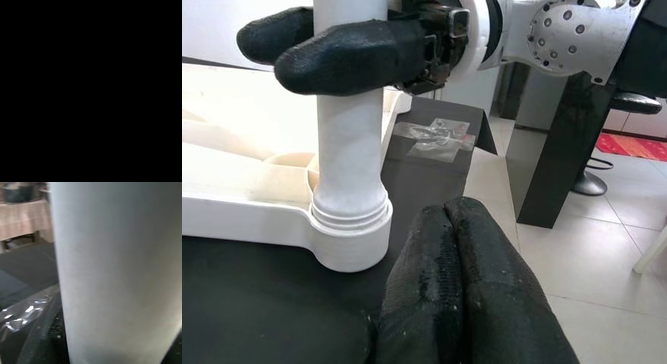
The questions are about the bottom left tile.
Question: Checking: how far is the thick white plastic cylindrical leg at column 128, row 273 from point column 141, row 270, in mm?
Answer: about 4 mm

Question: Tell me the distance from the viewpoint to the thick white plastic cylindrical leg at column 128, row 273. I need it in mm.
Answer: about 50 mm

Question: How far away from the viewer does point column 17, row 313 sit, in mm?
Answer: about 273 mm

